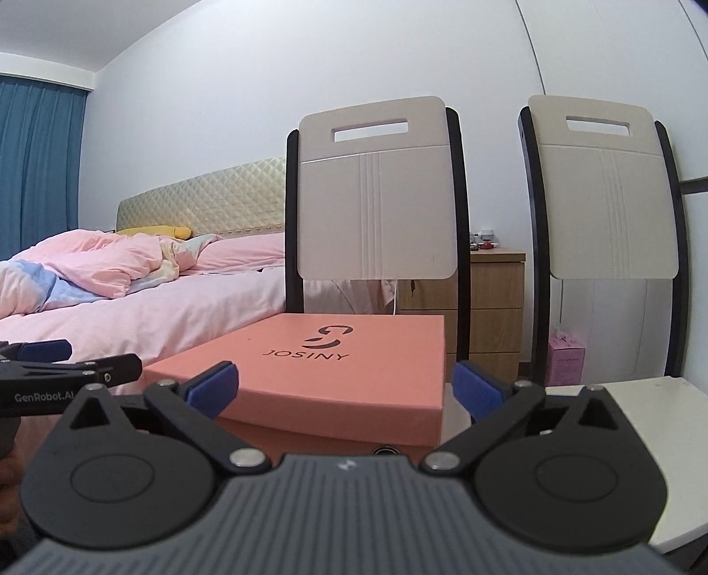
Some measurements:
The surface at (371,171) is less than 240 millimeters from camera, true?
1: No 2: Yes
1
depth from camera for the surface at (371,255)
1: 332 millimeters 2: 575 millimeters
2
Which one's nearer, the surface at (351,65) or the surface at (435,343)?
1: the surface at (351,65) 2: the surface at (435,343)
2
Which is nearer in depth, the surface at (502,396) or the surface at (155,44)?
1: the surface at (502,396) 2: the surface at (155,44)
1
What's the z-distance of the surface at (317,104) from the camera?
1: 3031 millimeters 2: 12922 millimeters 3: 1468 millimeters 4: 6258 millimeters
3
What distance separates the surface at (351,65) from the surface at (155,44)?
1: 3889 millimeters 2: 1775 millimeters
2
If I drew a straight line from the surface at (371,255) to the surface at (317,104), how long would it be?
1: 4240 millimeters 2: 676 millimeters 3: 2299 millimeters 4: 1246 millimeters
4
